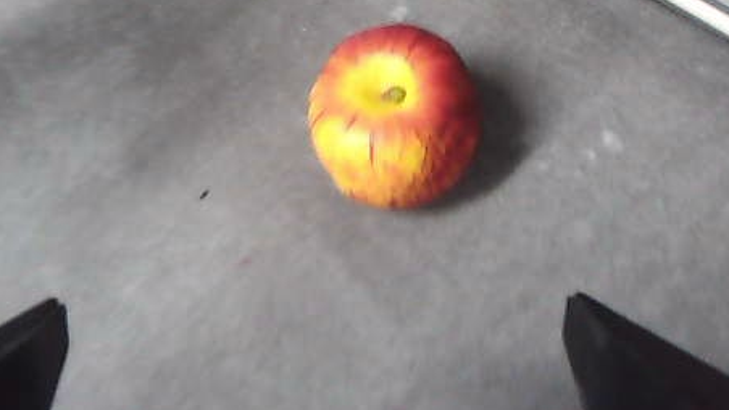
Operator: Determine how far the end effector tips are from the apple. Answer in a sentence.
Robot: From the fingertips, the distance to the apple comes to 16.5 centimeters.
